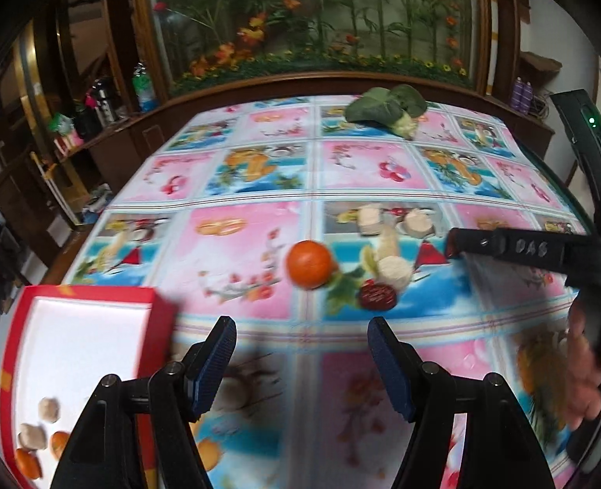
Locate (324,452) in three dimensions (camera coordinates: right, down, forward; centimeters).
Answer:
(1.3, 11.7, 9.8)

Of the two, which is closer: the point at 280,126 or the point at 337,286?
the point at 337,286

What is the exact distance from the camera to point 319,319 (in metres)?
0.159

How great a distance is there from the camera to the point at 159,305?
0.142m

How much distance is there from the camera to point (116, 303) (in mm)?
158

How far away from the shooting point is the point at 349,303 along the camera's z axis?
0.165 meters

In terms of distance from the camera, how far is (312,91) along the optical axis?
102.1 cm

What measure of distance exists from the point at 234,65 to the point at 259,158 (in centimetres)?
107.5

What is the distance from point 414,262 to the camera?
183 mm

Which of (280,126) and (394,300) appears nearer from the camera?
(394,300)

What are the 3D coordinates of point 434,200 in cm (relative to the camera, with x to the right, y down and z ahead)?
(14.6, -4.9, 23.1)

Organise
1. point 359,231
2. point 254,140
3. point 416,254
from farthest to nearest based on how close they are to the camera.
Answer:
point 254,140, point 359,231, point 416,254

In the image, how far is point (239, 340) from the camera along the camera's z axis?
152 millimetres

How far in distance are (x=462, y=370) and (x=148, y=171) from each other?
0.468 m

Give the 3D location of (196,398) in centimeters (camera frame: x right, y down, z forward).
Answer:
(-3.4, 5.0, 6.2)

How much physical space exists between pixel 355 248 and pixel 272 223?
81mm

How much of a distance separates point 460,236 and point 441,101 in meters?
1.271

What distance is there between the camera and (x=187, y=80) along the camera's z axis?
3.319ft

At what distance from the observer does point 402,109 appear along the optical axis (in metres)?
0.327

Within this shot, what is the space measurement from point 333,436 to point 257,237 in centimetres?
17.1

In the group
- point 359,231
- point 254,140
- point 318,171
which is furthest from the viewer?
point 254,140

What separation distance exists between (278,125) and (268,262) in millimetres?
313
